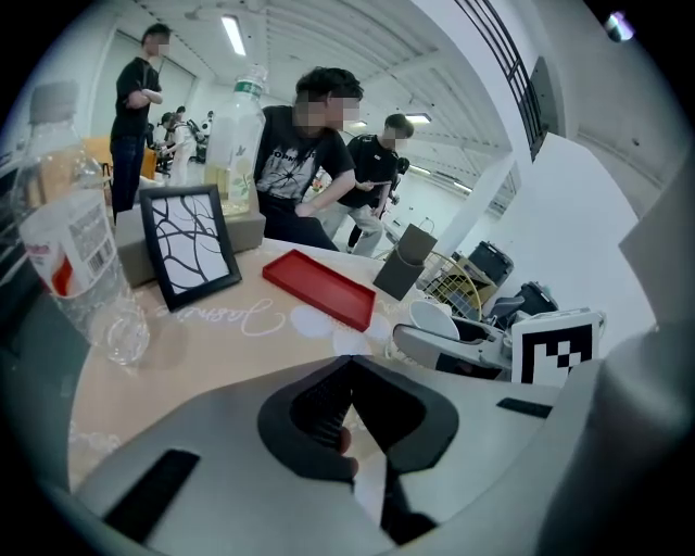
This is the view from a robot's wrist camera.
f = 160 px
dist the spot at 445,242 to the spot at 392,144 (centimetres): 160.0
camera proximity the spot at 389,155 vs the spot at 223,268: spot at 223,268
nearer of the spot at 445,242 and the spot at 449,359: spot at 449,359
larger camera distance the spot at 392,144 or the spot at 362,275: spot at 392,144
the spot at 315,281 depth value (centimetres): 29.7
distance from the spot at 315,281 to the spot at 449,359 (centimetres): 23.9
distance between the spot at 389,155 and the spot at 223,268 (centimetres): 150.1
